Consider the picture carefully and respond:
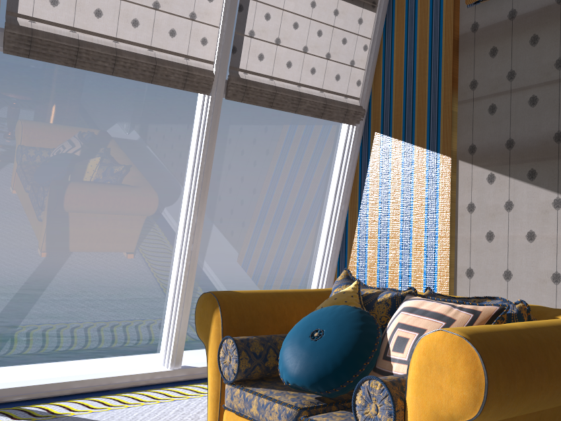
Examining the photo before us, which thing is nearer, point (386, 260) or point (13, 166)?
point (386, 260)

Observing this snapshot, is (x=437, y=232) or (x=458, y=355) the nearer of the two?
(x=458, y=355)

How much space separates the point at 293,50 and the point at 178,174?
2351cm

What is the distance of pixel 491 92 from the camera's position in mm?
4151

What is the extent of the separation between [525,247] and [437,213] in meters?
0.77

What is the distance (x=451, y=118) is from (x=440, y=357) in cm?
303

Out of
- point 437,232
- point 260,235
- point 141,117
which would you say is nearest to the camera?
point 437,232

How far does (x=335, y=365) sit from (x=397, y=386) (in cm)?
44

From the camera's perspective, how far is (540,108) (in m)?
3.83

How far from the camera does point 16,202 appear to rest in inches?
942

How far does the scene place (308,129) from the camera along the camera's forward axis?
3033cm

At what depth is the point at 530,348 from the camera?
5.65 ft

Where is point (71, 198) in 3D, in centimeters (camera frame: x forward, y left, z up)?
(2521, 883, 49)

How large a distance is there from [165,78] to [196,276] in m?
24.4

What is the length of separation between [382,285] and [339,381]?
105 inches

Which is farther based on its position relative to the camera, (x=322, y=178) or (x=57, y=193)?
(x=322, y=178)

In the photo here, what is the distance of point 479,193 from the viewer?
417cm

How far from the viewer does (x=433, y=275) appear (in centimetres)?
442

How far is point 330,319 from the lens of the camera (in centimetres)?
245

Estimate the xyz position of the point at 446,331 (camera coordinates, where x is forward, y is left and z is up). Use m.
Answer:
(1.70, -0.49, -0.36)

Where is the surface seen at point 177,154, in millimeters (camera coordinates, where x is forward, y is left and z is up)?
(27657, 4797, 2576)

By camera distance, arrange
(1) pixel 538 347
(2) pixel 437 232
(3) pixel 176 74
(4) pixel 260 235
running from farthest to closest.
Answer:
(4) pixel 260 235
(2) pixel 437 232
(3) pixel 176 74
(1) pixel 538 347

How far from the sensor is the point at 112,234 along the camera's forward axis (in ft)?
85.7
